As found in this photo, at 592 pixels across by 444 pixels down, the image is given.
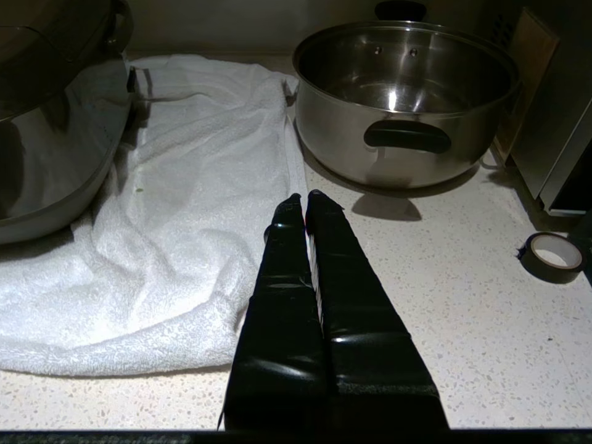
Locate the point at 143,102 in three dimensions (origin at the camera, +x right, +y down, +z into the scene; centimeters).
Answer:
(-22.5, -17.5, 57.3)

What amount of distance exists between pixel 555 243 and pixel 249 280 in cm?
31.7

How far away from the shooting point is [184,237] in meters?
0.407

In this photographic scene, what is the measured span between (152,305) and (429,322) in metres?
0.248

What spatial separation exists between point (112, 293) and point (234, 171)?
0.678 feet

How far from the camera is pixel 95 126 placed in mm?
385

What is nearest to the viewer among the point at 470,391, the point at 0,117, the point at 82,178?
the point at 0,117

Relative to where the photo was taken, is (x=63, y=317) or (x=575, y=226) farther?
(x=575, y=226)

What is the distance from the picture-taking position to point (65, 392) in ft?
0.996

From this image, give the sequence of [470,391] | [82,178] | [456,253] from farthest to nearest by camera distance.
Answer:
[456,253]
[82,178]
[470,391]

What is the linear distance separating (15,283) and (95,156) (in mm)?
140

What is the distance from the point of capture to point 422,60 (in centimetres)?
56.0

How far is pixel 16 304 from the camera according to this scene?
0.342m

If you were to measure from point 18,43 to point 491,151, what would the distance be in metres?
0.533

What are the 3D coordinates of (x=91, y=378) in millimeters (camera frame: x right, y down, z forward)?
(-165, 126, 310)

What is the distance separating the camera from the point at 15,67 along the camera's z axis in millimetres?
283

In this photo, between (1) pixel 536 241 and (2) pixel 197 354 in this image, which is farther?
(1) pixel 536 241

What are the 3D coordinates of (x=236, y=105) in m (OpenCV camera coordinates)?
(-0.090, -0.172, 0.586)

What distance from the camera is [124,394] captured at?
0.993 ft

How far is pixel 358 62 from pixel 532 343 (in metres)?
0.408

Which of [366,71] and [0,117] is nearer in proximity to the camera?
[0,117]

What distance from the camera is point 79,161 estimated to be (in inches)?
14.12

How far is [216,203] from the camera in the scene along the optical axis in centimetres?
44.7
